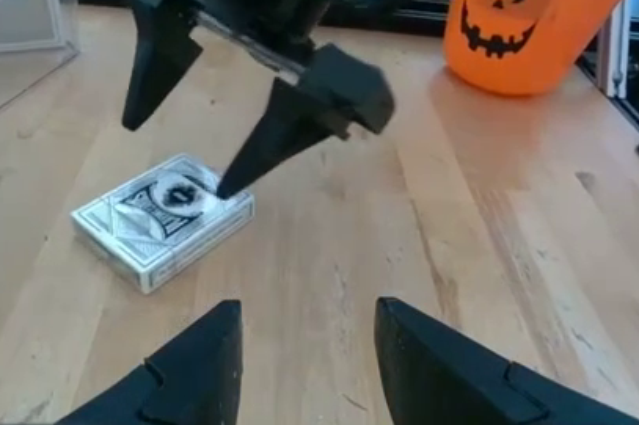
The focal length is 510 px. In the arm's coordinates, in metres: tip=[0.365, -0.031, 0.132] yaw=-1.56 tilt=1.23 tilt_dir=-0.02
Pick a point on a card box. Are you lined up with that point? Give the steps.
Card box: at (164, 221)
Spot straight below the gripper: below the picture
Offset right in the picture ≈ -0.056 m
Offset up in the picture ≈ 0.159 m
Picture right, in the arm's axes = (cos(yaw), sin(yaw)) = (cos(-1.56), sin(-1.56)) = (0.011, -1.000)
Picture up, in the arm's axes = (-sin(yaw), cos(yaw)) = (1.000, 0.011)
Move = offset right × picture right + offset up × picture up = -0.056 × (0.011, -1.000) + 0.159 × (1.000, 0.011) = (0.158, 0.058) m
Goal = tip + move = (0.365, -0.031) + (0.158, 0.058) = (0.523, 0.027) m
Length of the move = √(0.158² + 0.058²) = 0.168 m
Lined up (within 0.02 m)? 0.168 ≥ 0.02, so no
